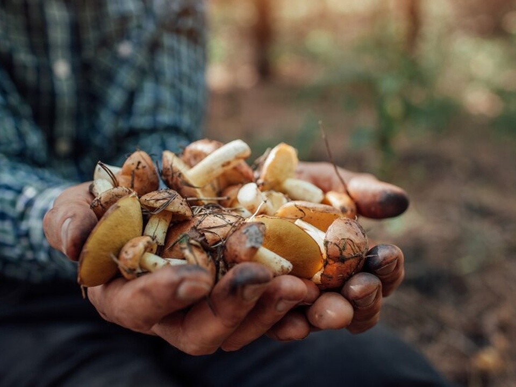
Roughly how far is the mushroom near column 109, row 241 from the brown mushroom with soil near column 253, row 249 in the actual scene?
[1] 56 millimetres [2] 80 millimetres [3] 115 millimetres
[2]

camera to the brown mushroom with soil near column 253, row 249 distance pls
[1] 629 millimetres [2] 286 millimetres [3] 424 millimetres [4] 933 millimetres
[3]

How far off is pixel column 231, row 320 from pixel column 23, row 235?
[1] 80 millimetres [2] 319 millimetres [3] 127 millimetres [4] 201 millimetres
[4]

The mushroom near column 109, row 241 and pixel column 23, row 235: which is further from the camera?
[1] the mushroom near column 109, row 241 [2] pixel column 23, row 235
[2]

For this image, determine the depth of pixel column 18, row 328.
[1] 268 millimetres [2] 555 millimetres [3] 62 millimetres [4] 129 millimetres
[2]

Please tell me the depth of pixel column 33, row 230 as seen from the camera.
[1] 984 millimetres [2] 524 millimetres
[2]

